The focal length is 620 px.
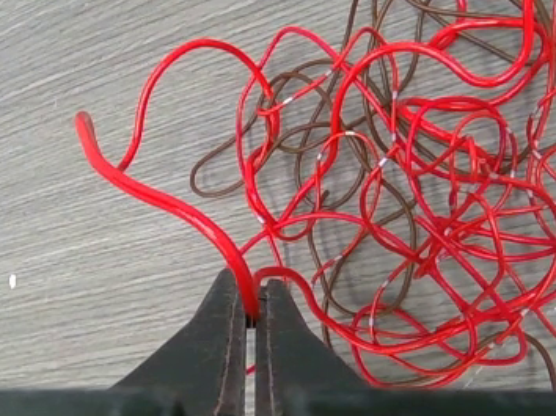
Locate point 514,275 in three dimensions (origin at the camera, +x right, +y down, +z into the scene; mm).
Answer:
(76, 22, 199)

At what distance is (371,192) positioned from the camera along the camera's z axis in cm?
22.1

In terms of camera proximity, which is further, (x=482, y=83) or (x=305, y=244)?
(x=305, y=244)

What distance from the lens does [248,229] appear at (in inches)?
9.32

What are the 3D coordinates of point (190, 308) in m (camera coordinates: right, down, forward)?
(-0.034, 0.040, 0.240)

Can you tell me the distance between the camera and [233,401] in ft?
0.257

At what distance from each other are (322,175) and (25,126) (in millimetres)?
151

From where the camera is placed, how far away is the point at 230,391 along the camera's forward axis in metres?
0.081

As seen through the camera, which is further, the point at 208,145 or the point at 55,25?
the point at 55,25

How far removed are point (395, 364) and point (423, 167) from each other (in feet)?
0.223

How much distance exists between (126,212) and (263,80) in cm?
8.1

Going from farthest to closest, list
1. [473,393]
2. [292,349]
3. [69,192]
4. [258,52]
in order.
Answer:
[69,192], [258,52], [292,349], [473,393]

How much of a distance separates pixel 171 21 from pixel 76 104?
5.8 centimetres

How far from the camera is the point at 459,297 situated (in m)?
0.203

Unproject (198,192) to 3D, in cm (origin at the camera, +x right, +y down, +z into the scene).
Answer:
(-3.2, -0.6, 24.6)

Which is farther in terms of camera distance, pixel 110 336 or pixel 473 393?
pixel 110 336

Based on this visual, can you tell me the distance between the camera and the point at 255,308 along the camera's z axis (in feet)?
0.398

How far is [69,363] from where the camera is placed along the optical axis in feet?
0.842

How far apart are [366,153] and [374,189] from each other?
1.4 centimetres

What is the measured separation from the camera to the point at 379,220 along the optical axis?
0.719ft

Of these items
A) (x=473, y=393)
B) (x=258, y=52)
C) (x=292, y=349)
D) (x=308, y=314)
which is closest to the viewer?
(x=473, y=393)

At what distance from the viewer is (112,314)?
253mm

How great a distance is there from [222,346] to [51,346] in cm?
19.1
